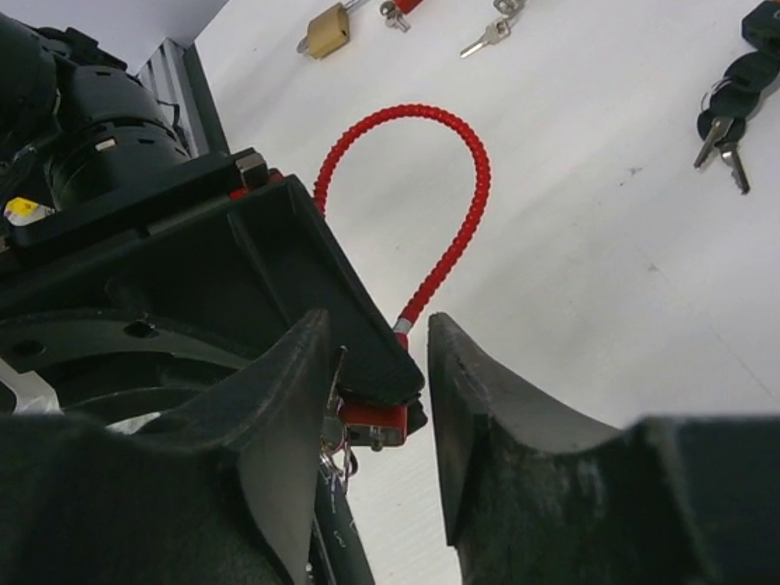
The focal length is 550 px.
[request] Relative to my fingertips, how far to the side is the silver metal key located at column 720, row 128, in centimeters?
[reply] 18.0 cm to the right.
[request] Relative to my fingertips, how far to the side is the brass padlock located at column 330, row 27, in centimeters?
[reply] 4.9 cm to the left.
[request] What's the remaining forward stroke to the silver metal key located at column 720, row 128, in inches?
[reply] 6.1 in.
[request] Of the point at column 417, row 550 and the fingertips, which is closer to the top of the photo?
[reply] The fingertips.
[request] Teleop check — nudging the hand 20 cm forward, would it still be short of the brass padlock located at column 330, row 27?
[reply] Yes.
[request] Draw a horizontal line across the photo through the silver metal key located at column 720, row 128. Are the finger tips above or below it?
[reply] Below.
